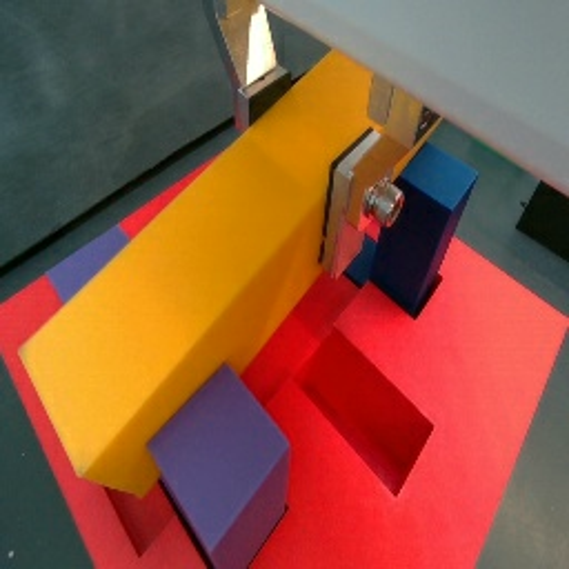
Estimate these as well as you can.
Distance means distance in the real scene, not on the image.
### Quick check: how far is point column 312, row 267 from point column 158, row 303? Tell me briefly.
Estimated: 6.1 cm.

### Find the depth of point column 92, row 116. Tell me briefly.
30.3 cm.

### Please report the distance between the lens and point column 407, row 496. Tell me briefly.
Around 14.6 cm.

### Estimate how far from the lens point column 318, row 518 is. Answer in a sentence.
The camera is 14.1 cm from point column 318, row 518.

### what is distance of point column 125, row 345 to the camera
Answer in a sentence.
I'd say 9.1 cm.

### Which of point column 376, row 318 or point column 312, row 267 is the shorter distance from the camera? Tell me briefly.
Point column 312, row 267.

